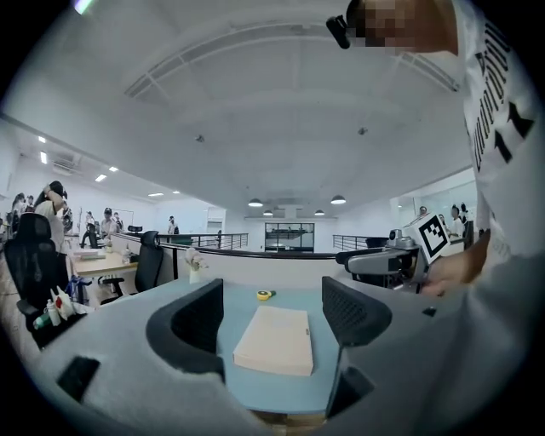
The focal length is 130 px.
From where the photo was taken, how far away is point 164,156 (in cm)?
230.7

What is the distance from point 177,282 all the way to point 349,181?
20.495ft

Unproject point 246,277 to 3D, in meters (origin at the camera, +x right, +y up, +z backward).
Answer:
(-0.206, -0.509, -0.976)

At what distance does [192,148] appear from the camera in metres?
2.982

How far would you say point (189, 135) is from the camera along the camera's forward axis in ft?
9.001

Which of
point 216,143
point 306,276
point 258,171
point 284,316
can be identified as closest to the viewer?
point 284,316

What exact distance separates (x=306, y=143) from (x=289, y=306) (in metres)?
3.701

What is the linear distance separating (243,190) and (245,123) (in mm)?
3936

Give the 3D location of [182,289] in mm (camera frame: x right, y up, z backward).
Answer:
(-629, -531, -722)

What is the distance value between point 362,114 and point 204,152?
423.7 cm

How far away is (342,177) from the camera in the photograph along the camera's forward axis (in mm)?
4737

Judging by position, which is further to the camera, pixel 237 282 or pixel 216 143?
pixel 216 143

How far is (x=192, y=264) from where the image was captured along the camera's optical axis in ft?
2.229

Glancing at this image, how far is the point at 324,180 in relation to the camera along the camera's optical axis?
16.643ft

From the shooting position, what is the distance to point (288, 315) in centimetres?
50.6

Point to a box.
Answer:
(277,341)

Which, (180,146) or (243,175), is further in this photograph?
(243,175)

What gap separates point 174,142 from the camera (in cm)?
240.0
